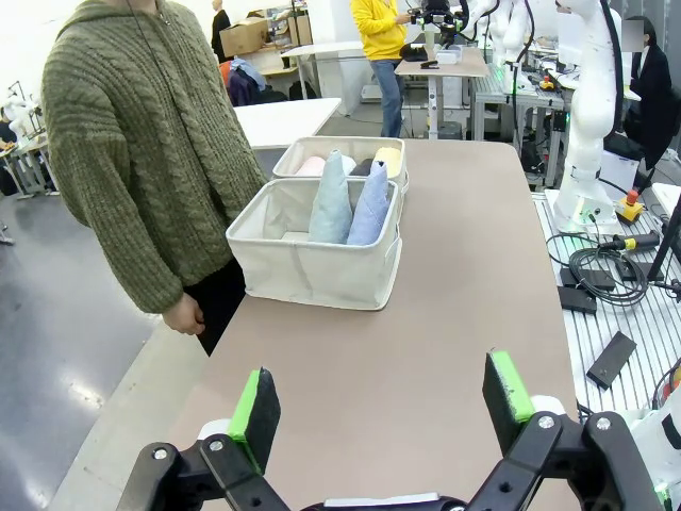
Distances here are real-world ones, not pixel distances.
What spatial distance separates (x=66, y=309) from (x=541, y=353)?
8.999 feet

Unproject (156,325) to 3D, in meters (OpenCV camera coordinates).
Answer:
(-1.014, 0.367, 1.982)

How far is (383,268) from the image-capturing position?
642mm

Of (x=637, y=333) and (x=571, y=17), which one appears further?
(x=571, y=17)

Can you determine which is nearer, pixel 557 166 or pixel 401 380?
pixel 401 380

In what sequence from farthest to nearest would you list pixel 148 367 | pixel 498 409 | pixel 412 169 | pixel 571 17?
1. pixel 571 17
2. pixel 148 367
3. pixel 412 169
4. pixel 498 409

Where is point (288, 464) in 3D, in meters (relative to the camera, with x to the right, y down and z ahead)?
(-0.066, 0.278, 0.470)

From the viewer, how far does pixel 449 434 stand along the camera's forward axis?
47.4cm

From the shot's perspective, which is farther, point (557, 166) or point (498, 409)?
point (557, 166)

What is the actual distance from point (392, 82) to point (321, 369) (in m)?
2.93

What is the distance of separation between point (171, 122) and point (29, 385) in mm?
2113

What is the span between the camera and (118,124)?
1.732ft

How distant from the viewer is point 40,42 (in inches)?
126.57

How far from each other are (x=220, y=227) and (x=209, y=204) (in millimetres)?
53

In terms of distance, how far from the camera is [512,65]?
85.83 inches

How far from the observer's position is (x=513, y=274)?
69.4 centimetres

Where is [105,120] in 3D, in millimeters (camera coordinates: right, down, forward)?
(-357, -213, 492)

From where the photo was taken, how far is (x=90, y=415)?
4.968 ft

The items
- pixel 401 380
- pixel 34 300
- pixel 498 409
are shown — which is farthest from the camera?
pixel 34 300

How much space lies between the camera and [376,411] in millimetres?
521

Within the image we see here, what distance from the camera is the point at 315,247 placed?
61.4 centimetres

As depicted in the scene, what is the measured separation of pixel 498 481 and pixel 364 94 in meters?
5.76

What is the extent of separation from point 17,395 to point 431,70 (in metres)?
3.29
